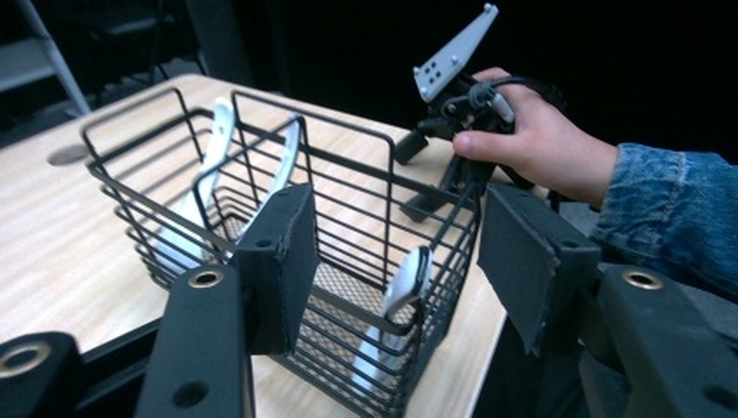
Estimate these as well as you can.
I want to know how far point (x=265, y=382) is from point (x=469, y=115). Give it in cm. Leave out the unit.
24.6
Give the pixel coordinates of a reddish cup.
Not in view
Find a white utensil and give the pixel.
(x=401, y=284)
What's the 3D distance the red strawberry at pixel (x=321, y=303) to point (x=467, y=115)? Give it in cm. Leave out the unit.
Red strawberry not found
